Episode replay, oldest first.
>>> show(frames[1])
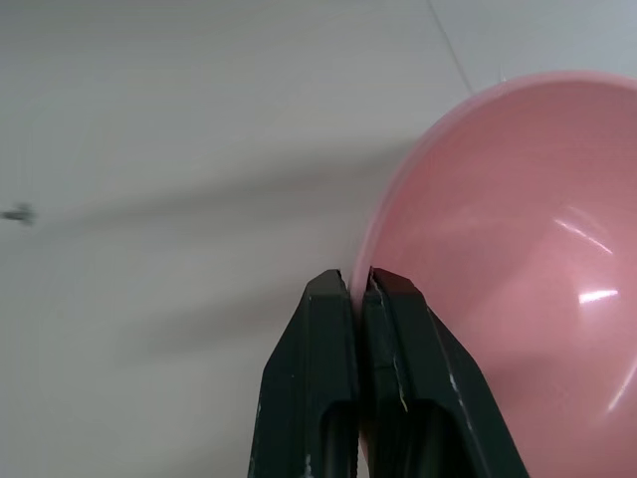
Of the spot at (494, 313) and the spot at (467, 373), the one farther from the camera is the spot at (494, 313).
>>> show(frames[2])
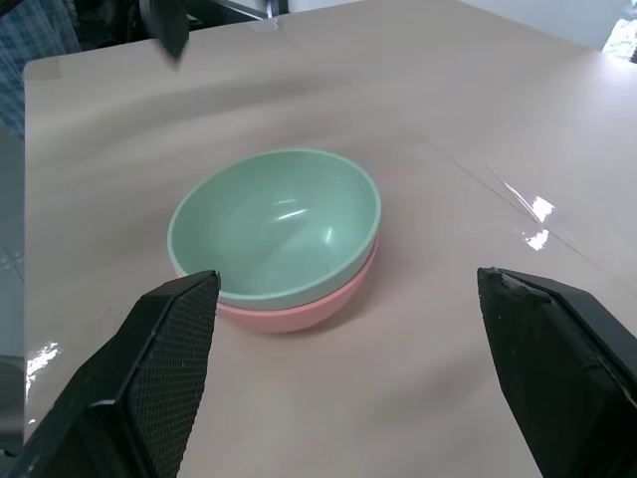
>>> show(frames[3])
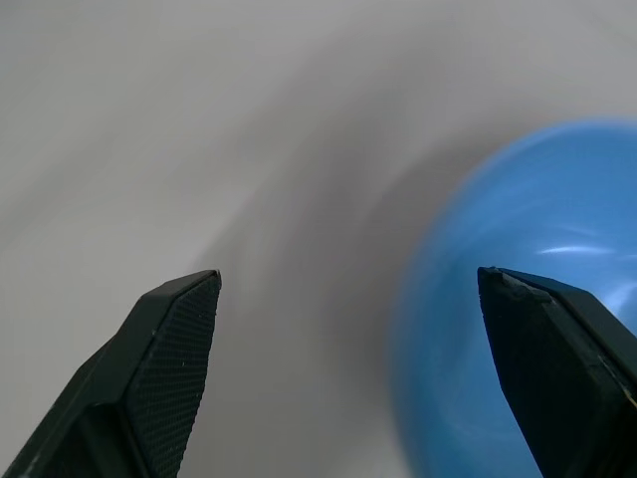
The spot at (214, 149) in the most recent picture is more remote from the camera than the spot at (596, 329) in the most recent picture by 9.4 cm.
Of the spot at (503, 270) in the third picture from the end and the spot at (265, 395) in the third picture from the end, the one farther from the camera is the spot at (503, 270) in the third picture from the end.
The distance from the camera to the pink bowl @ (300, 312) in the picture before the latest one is 20.9 cm.
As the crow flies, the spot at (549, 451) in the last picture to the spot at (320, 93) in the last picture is 14.8 cm.
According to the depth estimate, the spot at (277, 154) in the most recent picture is 16.2 cm from the camera.
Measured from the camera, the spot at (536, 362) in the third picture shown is 7.3 cm away.
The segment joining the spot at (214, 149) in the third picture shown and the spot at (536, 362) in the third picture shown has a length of 13.2 cm.
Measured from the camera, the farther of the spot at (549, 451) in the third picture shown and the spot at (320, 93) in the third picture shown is the spot at (320, 93) in the third picture shown.
